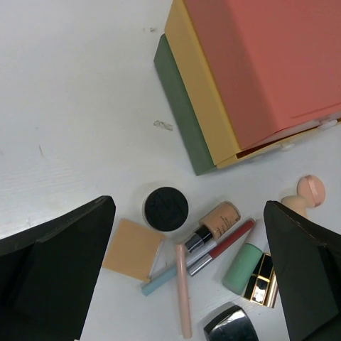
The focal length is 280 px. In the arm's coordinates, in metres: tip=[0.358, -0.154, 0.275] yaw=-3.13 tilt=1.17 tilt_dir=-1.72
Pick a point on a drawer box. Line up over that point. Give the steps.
Drawer box: at (284, 64)
Going straight down, the gripper lands at: (129, 228)
Error right in the picture ~ 0.102 m
Error up in the picture ~ 0.138 m
Picture right, in the arm's axes = (cos(yaw), sin(yaw)) = (cos(-3.13), sin(-3.13)) = (-1.000, -0.012)
Picture up, in the arm's axes = (-sin(yaw), cos(yaw)) = (0.012, -1.000)
Move = error right * picture right + error up * picture up = 0.102 * (-1.000, -0.012) + 0.138 * (0.012, -1.000) = (-0.100, -0.139) m
New position = tip + move = (0.358, -0.154) + (-0.100, -0.139) = (0.258, -0.293) m
Distance to move = sqrt((-0.100)**2 + (-0.139)**2) = 0.171 m
Lined up before moving (within 0.02 m)? 0.171 >= 0.02, so no
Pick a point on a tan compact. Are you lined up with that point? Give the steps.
Tan compact: at (132, 247)
Going straight down, the gripper lands at: (129, 228)
Error right in the picture ~ 0.006 m
Error up in the picture ~ -0.025 m
Picture right, in the arm's axes = (cos(yaw), sin(yaw)) = (cos(-3.13), sin(-3.13)) = (-1.000, -0.012)
Picture up, in the arm's axes = (-sin(yaw), cos(yaw)) = (0.012, -1.000)
Move = error right * picture right + error up * picture up = 0.006 * (-1.000, -0.012) + (-0.025) * (0.012, -1.000) = (-0.006, 0.025) m
New position = tip + move = (0.358, -0.154) + (-0.006, 0.025) = (0.352, -0.129) m
Distance to move = sqrt((-0.006)**2 + 0.025**2) = 0.026 m
Lined up (within 0.02 m)? 0.026 >= 0.02, so no
